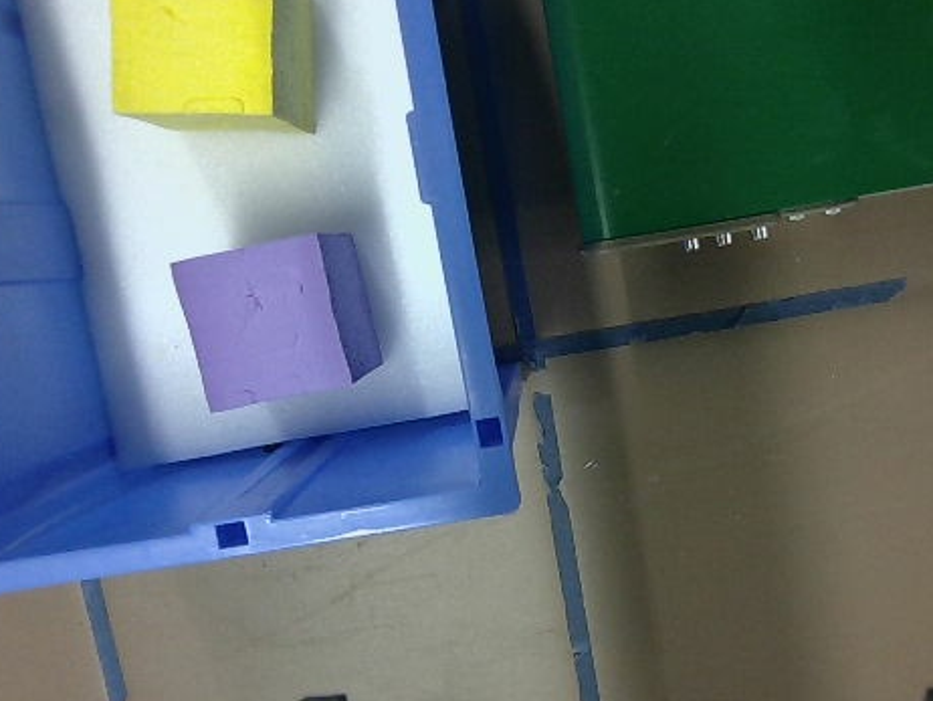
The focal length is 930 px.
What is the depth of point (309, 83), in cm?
39.8
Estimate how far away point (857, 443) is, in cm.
46.3
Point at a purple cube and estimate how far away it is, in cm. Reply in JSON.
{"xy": [279, 316], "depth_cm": 36.2}
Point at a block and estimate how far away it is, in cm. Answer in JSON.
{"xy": [213, 25], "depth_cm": 34.8}
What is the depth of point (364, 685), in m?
0.485
